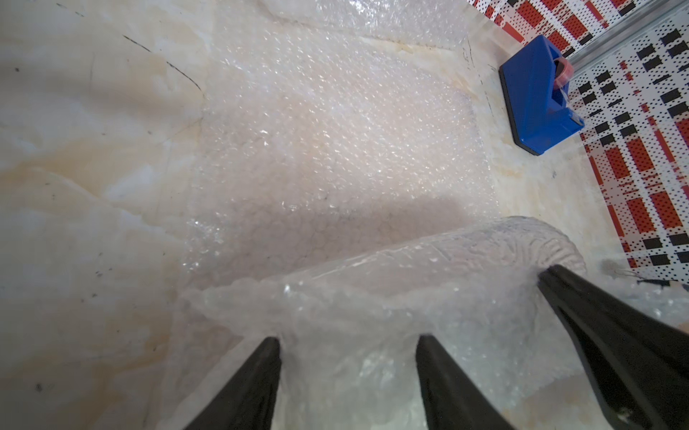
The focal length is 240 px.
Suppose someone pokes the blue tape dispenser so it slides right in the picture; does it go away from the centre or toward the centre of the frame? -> Away from the centre.
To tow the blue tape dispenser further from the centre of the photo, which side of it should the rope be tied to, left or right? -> Right.
